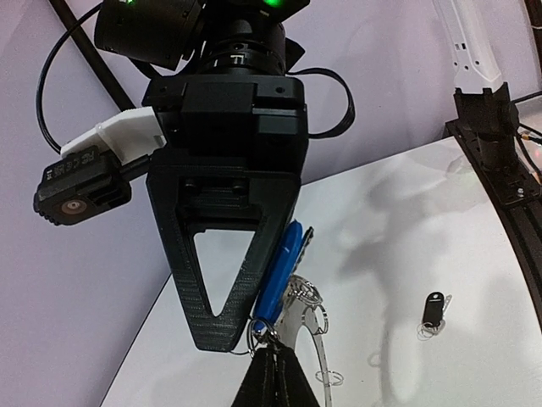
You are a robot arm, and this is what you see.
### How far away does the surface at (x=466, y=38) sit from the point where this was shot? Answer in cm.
approx. 26.1 centimeters

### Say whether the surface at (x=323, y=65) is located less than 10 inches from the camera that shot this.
no

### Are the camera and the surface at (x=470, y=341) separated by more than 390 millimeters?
no

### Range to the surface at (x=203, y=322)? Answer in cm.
approx. 11.3 centimeters

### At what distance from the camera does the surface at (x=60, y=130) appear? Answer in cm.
approx. 55.5 centimeters

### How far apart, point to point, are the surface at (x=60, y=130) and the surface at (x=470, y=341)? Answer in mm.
approx. 833 millimeters

